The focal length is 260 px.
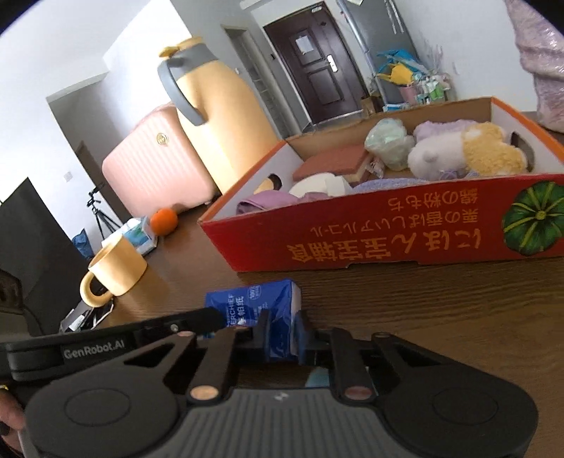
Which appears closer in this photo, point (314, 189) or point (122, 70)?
point (314, 189)

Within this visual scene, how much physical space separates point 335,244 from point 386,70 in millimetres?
2759

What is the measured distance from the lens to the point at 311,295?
0.213 metres

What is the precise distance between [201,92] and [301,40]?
178.34 inches

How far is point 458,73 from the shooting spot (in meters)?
1.032

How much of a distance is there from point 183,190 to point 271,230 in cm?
39.0

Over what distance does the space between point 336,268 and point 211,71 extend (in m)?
0.357

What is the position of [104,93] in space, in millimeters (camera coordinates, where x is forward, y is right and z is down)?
(2517, -2494, -2233)

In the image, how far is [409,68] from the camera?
65.58 inches

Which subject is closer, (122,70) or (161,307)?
(161,307)

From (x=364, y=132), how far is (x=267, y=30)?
15.706 ft

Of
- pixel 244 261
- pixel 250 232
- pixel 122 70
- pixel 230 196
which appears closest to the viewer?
pixel 250 232

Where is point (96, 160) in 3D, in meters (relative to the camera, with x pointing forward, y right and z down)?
(3.379, -3.124, -1.559)

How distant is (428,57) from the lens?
152.7cm

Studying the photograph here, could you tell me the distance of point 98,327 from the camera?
1.168ft

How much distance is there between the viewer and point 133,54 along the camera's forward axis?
207.7cm

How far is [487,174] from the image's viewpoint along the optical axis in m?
0.164

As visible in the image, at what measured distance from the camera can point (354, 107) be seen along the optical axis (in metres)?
3.928

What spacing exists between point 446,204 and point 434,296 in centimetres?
6.3

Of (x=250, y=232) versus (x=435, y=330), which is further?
(x=250, y=232)

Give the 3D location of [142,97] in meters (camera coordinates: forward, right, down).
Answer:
(2.484, -1.735, -1.927)

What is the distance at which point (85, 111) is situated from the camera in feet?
9.068

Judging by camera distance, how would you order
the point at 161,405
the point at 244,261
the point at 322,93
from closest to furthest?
the point at 161,405, the point at 244,261, the point at 322,93
